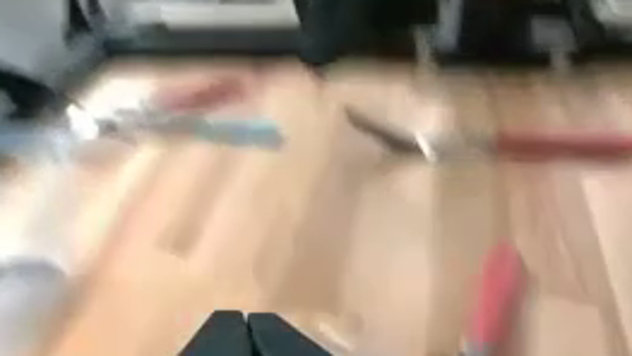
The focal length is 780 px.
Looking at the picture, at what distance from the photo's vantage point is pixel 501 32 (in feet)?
2.33

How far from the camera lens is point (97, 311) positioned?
0.40 meters

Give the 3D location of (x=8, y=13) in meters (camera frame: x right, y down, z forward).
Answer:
(-1.749, -0.946, 4.259)

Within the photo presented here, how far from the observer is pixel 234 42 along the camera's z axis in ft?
2.50

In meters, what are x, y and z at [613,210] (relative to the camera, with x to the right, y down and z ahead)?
(0.171, 0.020, 0.491)

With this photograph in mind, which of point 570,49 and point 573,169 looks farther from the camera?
point 570,49

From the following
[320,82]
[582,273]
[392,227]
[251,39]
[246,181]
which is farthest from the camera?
[251,39]

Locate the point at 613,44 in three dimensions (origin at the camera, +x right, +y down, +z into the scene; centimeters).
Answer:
(24.4, -11.0, 70.6)

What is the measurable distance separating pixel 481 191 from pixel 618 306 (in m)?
0.13

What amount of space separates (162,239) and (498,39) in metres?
0.38

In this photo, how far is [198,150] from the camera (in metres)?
0.58

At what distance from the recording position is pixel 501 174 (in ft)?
1.75

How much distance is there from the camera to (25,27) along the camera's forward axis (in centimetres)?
401.7

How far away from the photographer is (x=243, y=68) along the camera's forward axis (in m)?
0.74

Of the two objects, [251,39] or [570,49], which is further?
[251,39]

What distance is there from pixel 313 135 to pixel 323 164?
0.158 feet

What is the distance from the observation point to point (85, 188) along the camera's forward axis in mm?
528

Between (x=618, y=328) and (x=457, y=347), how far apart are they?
3.04 inches

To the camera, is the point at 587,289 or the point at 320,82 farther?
the point at 320,82

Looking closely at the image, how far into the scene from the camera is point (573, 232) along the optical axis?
472 millimetres

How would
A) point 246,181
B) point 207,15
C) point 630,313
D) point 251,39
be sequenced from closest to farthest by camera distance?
point 630,313
point 246,181
point 251,39
point 207,15

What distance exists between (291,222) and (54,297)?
152 mm

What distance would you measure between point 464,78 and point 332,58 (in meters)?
0.36
